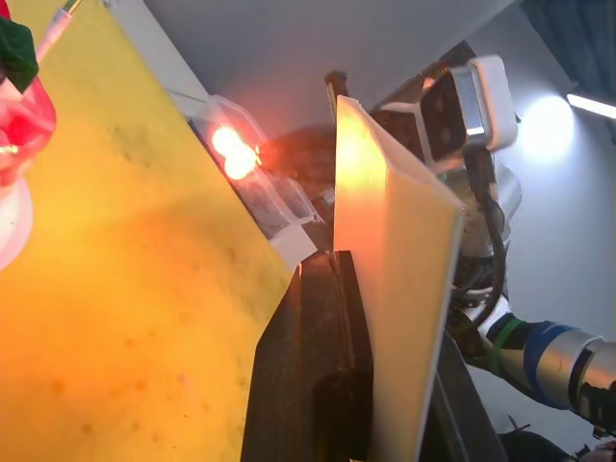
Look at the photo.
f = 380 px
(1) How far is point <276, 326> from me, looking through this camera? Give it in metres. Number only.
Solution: 0.067
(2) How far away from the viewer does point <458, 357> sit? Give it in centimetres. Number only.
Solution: 6.3
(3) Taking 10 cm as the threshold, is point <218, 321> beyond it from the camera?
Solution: Yes.
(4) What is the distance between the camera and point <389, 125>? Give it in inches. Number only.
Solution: 9.5
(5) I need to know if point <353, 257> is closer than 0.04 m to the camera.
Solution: No.
